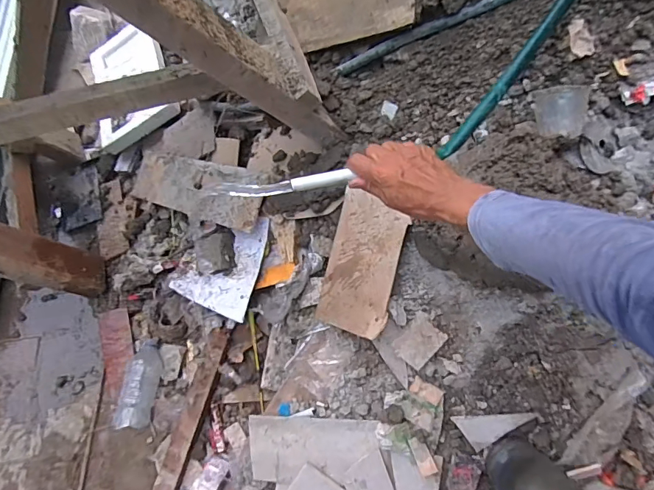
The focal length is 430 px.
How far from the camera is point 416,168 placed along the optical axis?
1.733 ft

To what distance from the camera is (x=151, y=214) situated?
122.4cm

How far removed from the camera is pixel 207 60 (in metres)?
0.647

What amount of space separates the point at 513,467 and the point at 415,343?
11.83 inches

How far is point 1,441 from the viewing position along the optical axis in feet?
3.496

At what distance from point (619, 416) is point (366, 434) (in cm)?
48.0

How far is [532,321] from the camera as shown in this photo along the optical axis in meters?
0.780

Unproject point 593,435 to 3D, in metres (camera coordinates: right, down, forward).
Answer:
(0.511, 0.365, 0.831)

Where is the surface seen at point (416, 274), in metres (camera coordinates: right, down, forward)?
(0.174, 0.057, 0.843)

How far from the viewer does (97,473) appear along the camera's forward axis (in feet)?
3.399

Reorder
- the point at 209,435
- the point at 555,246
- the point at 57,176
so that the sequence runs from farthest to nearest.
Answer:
the point at 57,176
the point at 209,435
the point at 555,246

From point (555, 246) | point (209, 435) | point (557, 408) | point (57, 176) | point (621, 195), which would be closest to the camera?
point (555, 246)

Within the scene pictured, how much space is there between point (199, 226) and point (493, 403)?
79.2 cm

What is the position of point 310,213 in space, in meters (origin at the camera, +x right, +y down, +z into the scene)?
(-0.036, -0.067, 0.931)

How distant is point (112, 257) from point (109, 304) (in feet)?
0.450

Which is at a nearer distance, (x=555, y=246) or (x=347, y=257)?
(x=555, y=246)

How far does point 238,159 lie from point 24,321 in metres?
0.753

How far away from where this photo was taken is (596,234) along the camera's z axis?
14.05 inches

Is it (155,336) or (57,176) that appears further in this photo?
(57,176)

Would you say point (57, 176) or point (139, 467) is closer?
point (139, 467)

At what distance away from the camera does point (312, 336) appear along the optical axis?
3.061 ft

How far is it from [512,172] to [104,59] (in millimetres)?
1321

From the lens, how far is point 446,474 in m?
0.847
